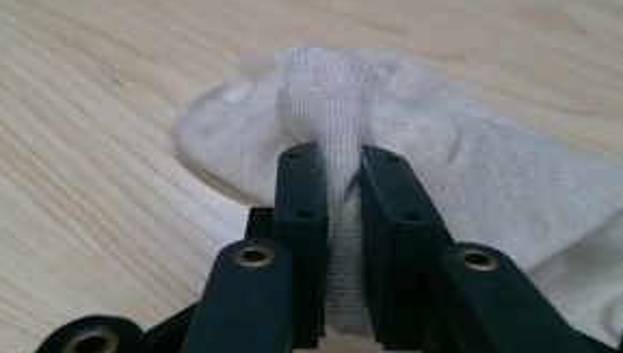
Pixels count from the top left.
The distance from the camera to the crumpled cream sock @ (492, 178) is 14.8 centimetres.
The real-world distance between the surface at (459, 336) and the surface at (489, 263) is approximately 1.5 centimetres.
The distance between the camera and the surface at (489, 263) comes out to 7.4 centimetres.
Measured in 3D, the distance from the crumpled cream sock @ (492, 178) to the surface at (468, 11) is 14.9 centimetres.
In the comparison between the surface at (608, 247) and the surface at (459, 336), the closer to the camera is the surface at (459, 336).
